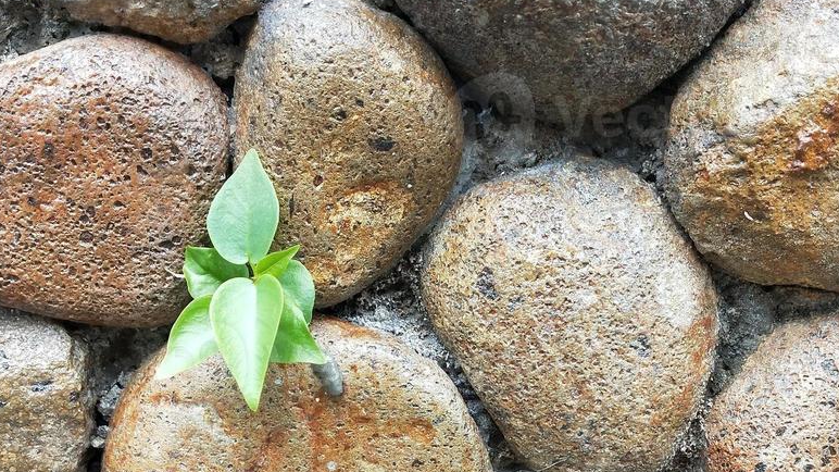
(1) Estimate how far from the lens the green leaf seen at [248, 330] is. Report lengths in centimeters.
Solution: approximately 55.6 centimetres
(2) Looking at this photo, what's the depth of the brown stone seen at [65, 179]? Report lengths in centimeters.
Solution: approximately 60.0 centimetres
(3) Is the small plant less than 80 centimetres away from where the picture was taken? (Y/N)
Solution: Y
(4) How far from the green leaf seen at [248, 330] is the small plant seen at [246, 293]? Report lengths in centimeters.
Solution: approximately 1.9 centimetres
